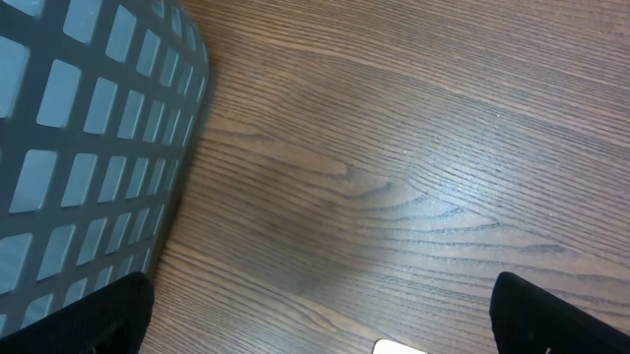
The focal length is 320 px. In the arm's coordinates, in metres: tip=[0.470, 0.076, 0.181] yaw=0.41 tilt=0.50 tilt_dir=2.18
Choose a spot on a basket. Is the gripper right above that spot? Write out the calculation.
Basket: at (89, 147)
Spot straight below the gripper: (337, 224)
Offset right in the picture ≈ -0.112 m
Offset up in the picture ≈ 0.049 m
Picture right, in the arm's axes = (cos(yaw), sin(yaw)) = (cos(0.41), sin(0.41)) = (0.917, 0.399)
Picture up, in the arm's axes = (-sin(yaw), cos(yaw)) = (-0.399, 0.917)
Move = offset right * picture right + offset up * picture up = -0.112 * (0.917, 0.399) + 0.049 * (-0.399, 0.917) = (-0.122, 0.000) m
Goal = tip + move = (0.470, 0.076) + (-0.122, 0.000) = (0.348, 0.076) m
Distance to move = sqrt((-0.122)^2 + 0.000^2) = 0.122 m
Lined up (within 0.02 m)? 0.122 >= 0.02, so no
